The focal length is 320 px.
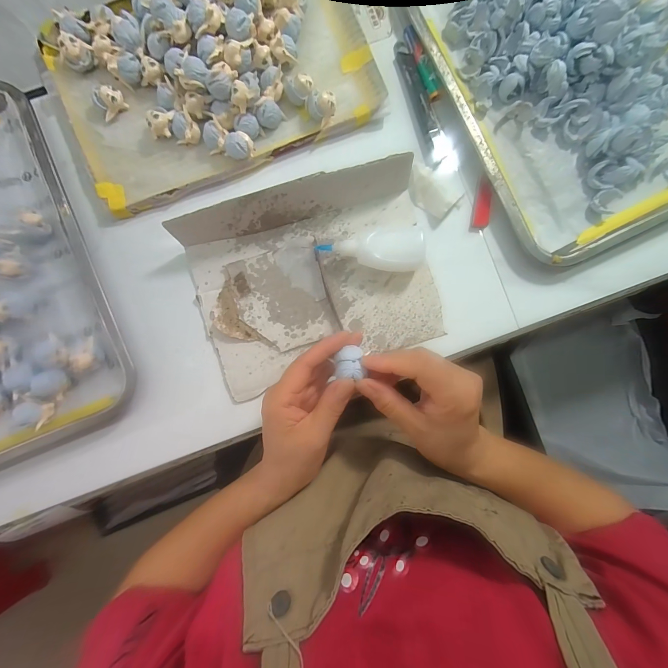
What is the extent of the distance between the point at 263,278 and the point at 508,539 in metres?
0.293

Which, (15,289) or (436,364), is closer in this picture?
(436,364)

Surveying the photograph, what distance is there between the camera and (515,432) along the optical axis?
55.8 centimetres

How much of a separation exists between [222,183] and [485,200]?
272mm

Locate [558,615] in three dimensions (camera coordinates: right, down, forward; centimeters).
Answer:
(12.4, 15.6, 17.5)

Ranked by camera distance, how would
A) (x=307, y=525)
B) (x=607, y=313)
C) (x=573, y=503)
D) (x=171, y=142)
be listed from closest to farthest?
(x=307, y=525), (x=573, y=503), (x=171, y=142), (x=607, y=313)

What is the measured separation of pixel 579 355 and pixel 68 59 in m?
0.903

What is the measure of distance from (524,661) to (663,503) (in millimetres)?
679

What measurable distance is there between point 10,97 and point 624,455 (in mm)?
1102

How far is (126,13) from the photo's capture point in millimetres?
312

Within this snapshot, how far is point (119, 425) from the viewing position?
1.055 ft

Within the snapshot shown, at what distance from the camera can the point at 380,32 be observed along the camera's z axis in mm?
335

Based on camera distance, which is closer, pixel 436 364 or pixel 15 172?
pixel 436 364

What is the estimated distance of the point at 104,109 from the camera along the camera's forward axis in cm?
31.5

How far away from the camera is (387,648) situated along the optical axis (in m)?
0.181

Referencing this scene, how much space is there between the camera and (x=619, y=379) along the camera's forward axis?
0.658 m

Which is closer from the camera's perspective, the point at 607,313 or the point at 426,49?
the point at 426,49

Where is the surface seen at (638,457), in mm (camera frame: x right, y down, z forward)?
(626, 255, 649)

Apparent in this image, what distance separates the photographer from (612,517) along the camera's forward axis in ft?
0.952

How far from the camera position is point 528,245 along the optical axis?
316 millimetres

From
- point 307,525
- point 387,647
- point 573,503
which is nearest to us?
point 387,647

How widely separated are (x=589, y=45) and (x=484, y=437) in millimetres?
375

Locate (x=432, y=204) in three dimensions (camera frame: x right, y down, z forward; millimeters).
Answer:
(101, -133, 323)
